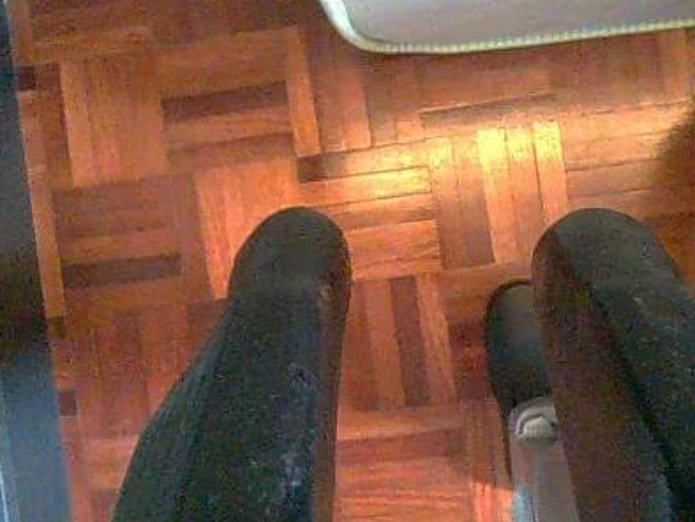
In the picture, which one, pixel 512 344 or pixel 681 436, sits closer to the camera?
pixel 681 436

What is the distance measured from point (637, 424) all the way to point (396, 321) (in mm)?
609

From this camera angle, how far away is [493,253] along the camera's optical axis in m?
0.654

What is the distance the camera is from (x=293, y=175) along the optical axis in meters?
0.678

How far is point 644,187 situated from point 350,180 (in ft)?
0.884

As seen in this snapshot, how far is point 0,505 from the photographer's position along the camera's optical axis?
2.178ft

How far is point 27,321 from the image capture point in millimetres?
707

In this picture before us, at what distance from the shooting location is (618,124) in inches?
24.67

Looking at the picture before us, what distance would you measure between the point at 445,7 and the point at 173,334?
0.406m

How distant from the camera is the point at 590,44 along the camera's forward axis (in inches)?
24.50

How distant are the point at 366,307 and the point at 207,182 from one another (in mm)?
194

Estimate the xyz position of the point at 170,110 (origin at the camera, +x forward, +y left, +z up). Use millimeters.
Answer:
(692, 171, 145)

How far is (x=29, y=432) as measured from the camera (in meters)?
0.699

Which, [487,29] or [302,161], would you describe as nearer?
[487,29]

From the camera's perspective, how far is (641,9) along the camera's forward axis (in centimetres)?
53.7

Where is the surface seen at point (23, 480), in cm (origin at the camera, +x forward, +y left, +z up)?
(68.7, 29.7, -20.1)

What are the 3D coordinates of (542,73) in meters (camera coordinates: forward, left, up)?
(0.632, -0.177, 0.170)

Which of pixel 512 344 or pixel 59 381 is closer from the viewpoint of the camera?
pixel 512 344

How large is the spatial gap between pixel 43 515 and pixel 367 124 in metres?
0.481

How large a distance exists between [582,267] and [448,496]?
637 mm

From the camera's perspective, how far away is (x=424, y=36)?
581 millimetres

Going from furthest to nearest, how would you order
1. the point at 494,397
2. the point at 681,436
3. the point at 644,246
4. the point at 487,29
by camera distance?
1. the point at 494,397
2. the point at 487,29
3. the point at 644,246
4. the point at 681,436

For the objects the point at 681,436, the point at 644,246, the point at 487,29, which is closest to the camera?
the point at 681,436
